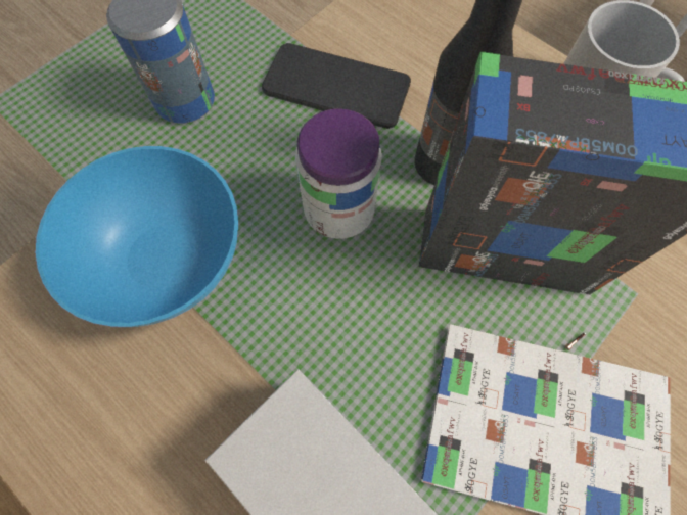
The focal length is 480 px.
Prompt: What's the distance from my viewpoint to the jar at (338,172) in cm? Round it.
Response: 37 cm

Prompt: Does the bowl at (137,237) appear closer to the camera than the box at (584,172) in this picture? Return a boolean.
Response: false

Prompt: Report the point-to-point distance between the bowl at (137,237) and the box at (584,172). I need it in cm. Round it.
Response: 39 cm

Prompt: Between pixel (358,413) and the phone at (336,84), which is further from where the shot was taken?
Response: the phone at (336,84)

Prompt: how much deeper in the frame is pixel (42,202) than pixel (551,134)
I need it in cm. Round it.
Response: 101 cm

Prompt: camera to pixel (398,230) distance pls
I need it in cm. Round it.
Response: 48 cm

